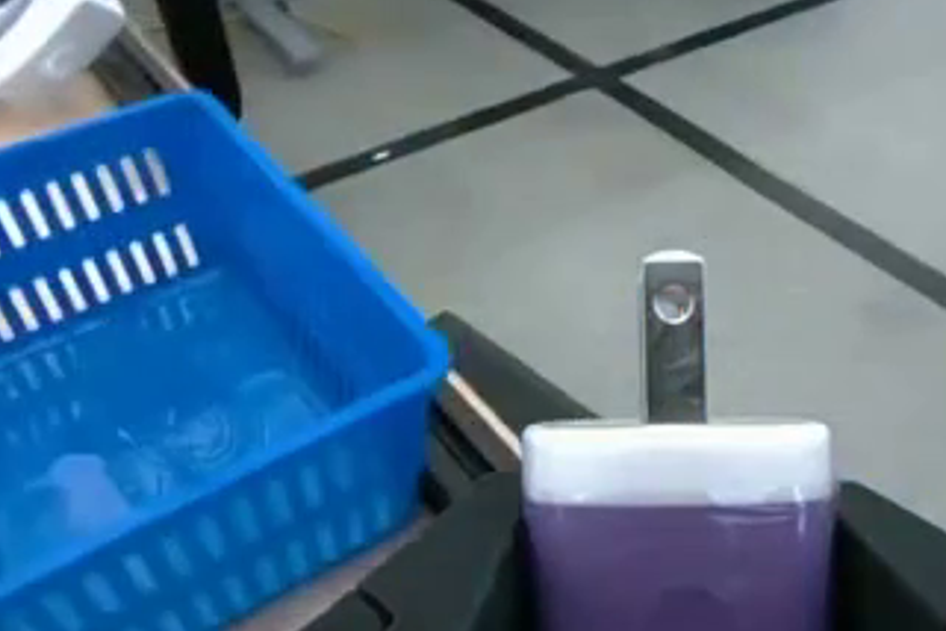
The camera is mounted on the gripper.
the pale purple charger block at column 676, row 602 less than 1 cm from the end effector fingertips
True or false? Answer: False
